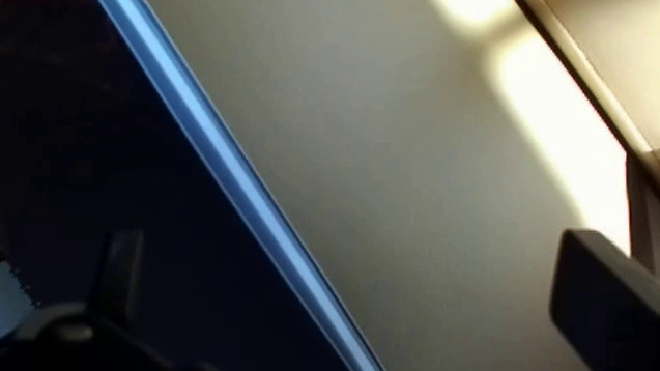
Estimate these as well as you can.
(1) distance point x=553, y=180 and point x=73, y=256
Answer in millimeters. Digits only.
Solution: 230
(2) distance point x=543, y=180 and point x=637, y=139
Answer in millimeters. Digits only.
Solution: 80
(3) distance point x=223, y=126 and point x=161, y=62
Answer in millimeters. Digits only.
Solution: 26
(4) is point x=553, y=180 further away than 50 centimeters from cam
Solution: No
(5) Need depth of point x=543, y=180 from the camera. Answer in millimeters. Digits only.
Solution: 378
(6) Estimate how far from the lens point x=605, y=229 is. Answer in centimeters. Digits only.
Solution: 39
